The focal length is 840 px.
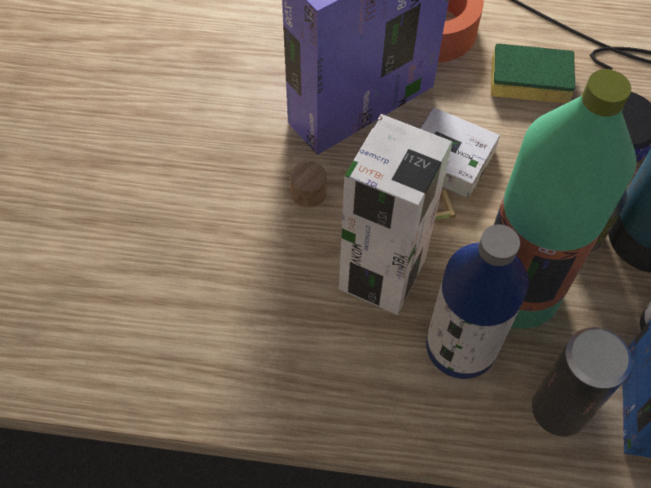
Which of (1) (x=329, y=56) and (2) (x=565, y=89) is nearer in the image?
(1) (x=329, y=56)

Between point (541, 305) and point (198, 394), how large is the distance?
33.4 cm

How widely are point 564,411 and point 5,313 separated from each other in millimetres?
543

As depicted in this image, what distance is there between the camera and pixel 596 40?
3.353ft

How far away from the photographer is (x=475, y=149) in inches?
35.72

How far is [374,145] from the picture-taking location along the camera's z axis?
0.693 metres

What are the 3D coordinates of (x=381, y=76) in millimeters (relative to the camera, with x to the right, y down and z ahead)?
(60, -179, 898)

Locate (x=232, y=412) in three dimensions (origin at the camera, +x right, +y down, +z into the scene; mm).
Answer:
(-87, 158, 785)

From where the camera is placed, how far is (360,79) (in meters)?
0.875

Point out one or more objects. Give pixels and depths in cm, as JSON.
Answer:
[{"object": "bottle", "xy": [567, 189], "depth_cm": 62.9}, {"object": "sponge", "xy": [533, 73], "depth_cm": 96.3}]

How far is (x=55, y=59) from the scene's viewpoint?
3.296ft

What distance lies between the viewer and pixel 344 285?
0.837m

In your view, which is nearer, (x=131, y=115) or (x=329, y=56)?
(x=329, y=56)

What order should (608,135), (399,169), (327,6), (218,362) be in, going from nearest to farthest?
1. (608,135)
2. (399,169)
3. (327,6)
4. (218,362)

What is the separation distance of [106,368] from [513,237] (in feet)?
1.343

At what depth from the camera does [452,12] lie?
1.048 meters

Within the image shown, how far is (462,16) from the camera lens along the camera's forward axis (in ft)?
3.215

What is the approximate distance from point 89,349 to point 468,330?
36.7 centimetres
